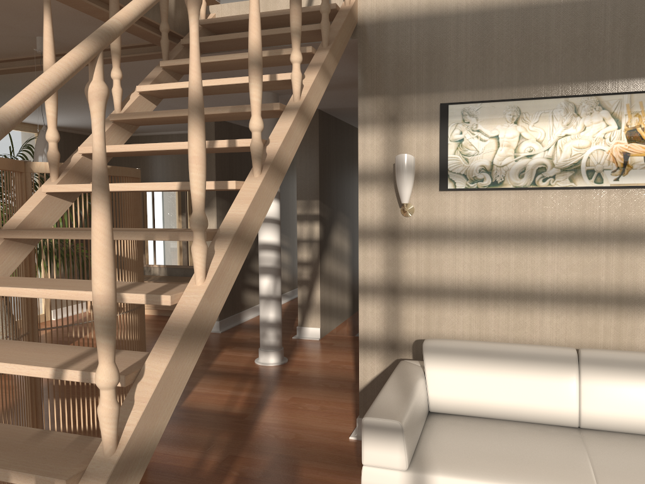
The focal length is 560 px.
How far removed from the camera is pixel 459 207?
3166 millimetres

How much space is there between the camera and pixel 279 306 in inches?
197

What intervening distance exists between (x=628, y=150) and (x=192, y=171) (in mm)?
2328

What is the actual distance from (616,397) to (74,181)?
2590 mm

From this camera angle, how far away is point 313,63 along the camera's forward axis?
8.79ft

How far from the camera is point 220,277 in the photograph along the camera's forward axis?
1.73 meters

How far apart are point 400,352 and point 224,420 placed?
1.30m

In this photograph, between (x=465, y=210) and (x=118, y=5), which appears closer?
(x=118, y=5)

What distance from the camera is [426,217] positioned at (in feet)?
10.6

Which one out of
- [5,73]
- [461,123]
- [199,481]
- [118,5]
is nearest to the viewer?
[118,5]

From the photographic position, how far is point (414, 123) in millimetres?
3211

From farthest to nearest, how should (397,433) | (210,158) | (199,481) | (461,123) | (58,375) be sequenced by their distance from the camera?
1. (210,158)
2. (461,123)
3. (199,481)
4. (397,433)
5. (58,375)

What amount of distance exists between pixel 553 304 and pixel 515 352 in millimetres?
505

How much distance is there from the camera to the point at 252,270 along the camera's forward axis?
23.3ft

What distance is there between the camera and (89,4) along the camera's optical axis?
8.77ft

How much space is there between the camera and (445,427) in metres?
2.60

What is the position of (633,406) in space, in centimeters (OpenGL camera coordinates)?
(140, -74, -251)

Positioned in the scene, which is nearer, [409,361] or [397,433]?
[397,433]

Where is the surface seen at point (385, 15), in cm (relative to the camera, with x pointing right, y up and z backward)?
(36, 130, -322)

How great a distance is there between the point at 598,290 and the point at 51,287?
2622mm

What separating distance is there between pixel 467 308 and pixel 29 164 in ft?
7.78

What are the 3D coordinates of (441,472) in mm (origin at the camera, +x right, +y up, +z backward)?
(468, -910, -2202)

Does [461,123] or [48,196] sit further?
[461,123]
